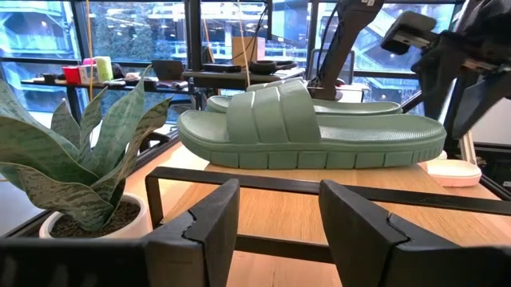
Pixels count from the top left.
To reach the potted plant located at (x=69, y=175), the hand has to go left.
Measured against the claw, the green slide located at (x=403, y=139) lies right.
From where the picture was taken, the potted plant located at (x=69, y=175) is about 22.1 cm away.
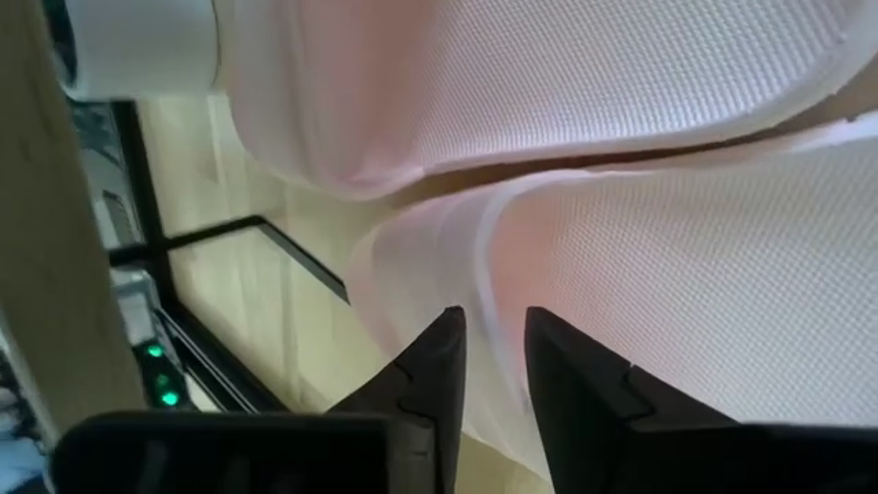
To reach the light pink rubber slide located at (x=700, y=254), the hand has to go right.
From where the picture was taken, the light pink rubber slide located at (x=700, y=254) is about 12.5 cm away.
